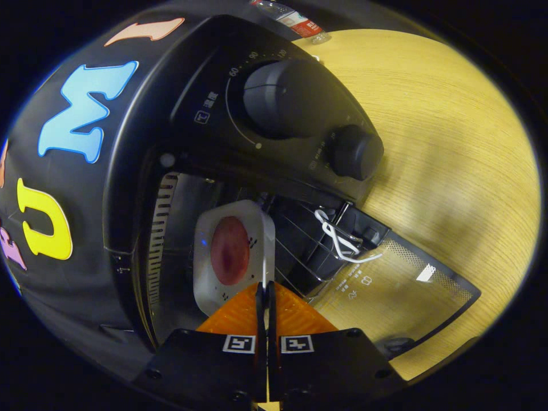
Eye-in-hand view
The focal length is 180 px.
Depth estimate for the spot at pixel [375, 318], please.
A: 5 inches
B: 26 inches
C: 15 inches
D: 8 inches
A
Depth estimate for the spot at pixel [366, 150], please.
A: 3 inches
B: 1 inch
A
Depth estimate for the spot at pixel [393, 156], please.
A: 3 inches
B: 6 inches
B
Depth estimate for the spot at pixel [361, 99], please.
A: 7 inches
B: 14 inches
A
Depth estimate for the spot at pixel [379, 260], please.
A: 5 inches
B: 9 inches
A
